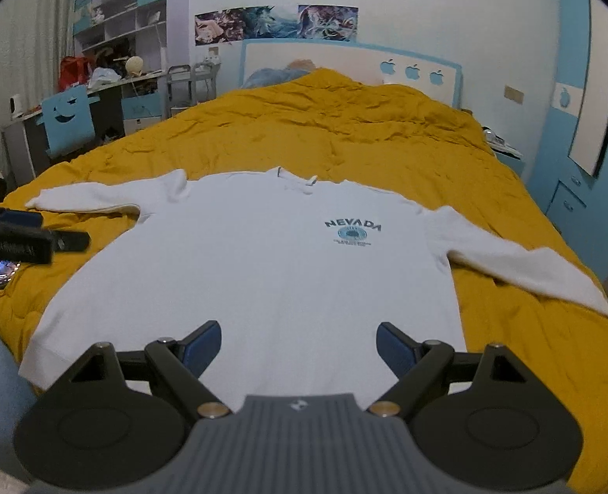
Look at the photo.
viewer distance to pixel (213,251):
0.40 m.
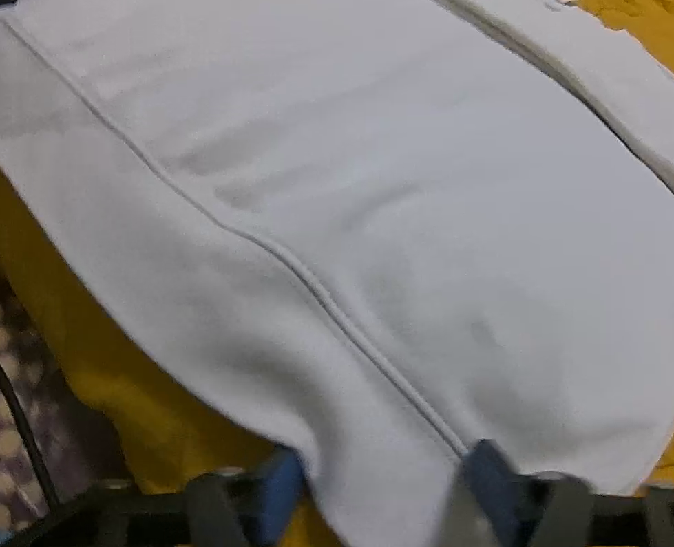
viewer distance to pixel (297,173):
0.21 m.
